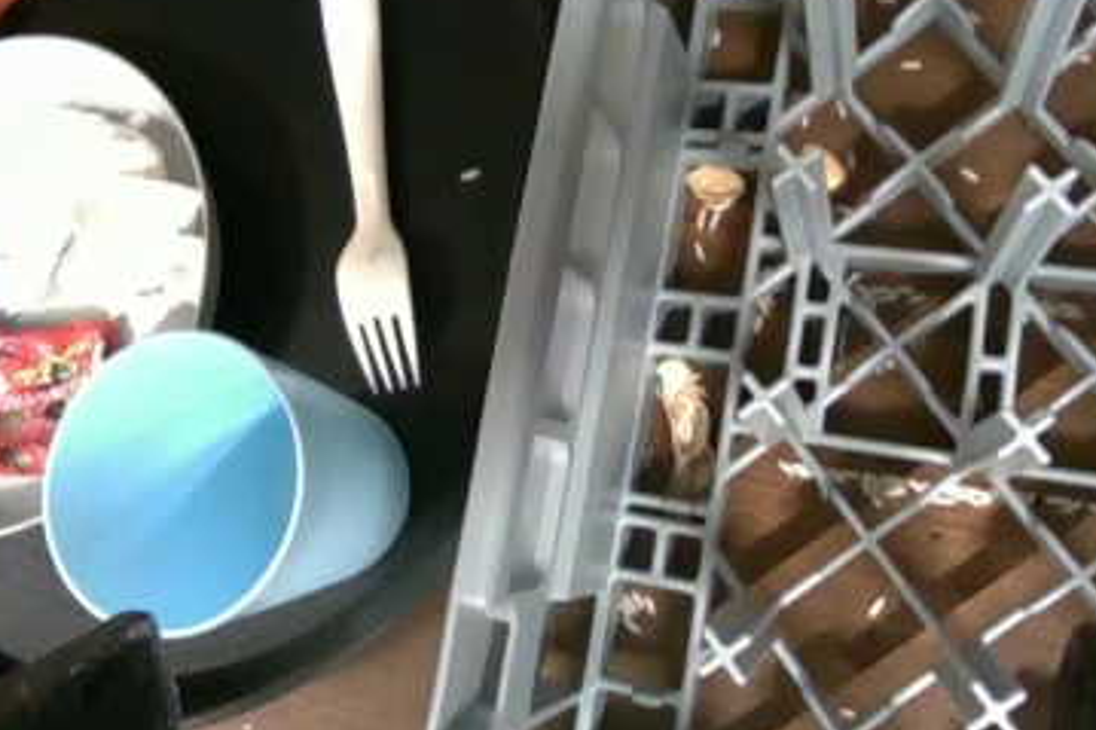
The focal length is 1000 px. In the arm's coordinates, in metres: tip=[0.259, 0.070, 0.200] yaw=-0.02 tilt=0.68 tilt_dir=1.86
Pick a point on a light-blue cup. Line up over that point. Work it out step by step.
Light-blue cup: at (224, 474)
Spot straight below the gripper: (768, 577)
Offset right in the picture ≈ -0.169 m
Offset up in the picture ≈ 0.029 m
Picture right, in the arm's axes = (cos(yaw), sin(yaw)) = (cos(-0.02), sin(-0.02)) = (1.000, -0.020)
Picture up, in the arm's axes = (-sin(yaw), cos(yaw)) = (0.020, 1.000)
Move = offset right × picture right + offset up × picture up = -0.169 × (1.000, -0.020) + 0.029 × (0.020, 1.000) = (-0.168, 0.032) m
Target = tip + move = (0.259, 0.070) + (-0.168, 0.032) = (0.091, 0.102) m
Distance to move = √((-0.168)² + 0.032²) = 0.171 m
Lined up before moving (within 0.02 m)? 0.171 ≥ 0.02, so no
